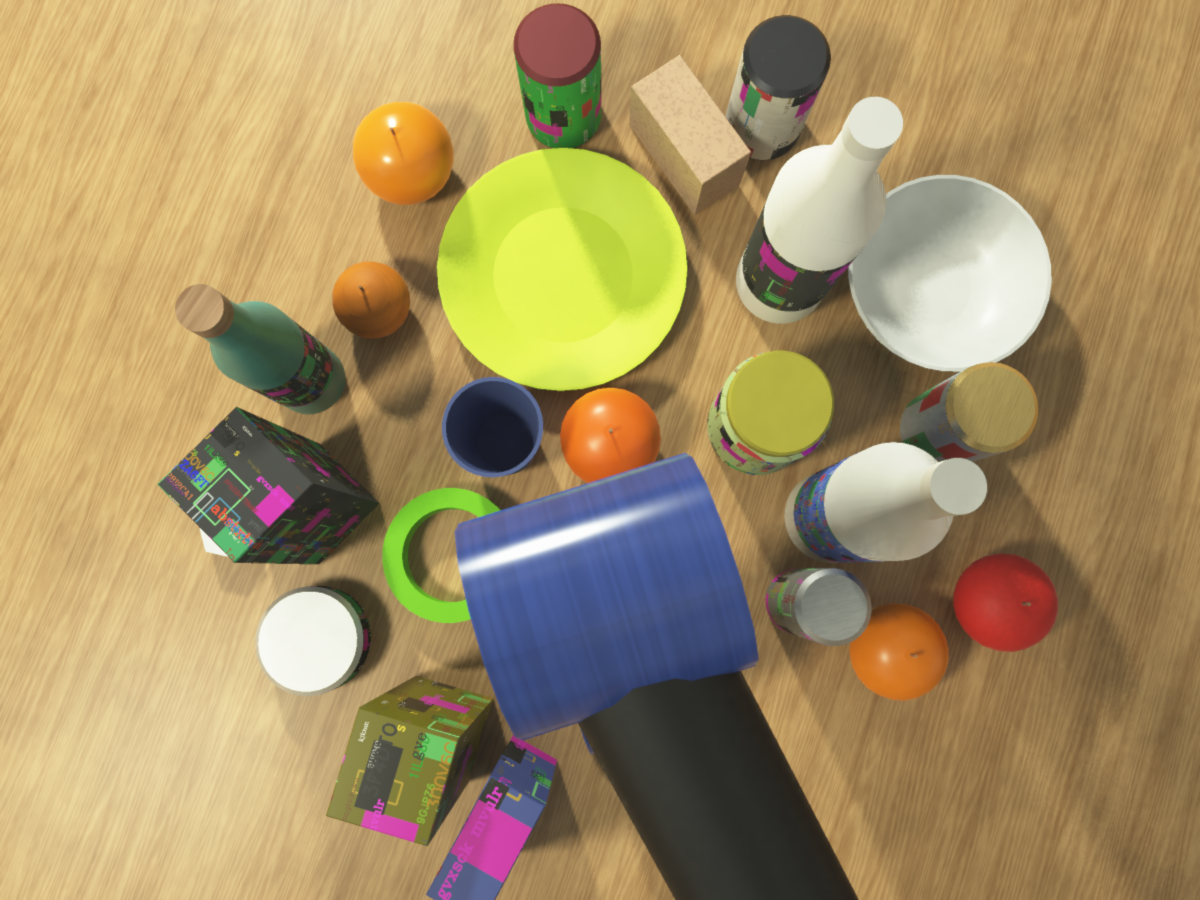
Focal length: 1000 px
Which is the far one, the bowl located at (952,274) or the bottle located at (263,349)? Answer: The bowl is further away.
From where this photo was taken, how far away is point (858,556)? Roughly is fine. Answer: About 67 cm.
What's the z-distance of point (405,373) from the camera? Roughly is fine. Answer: Somewhere near 84 cm.
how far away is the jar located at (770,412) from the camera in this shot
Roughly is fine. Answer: It's about 71 cm away.
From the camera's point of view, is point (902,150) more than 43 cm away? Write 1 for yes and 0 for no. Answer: 1
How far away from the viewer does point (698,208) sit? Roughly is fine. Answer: 84 cm or so.
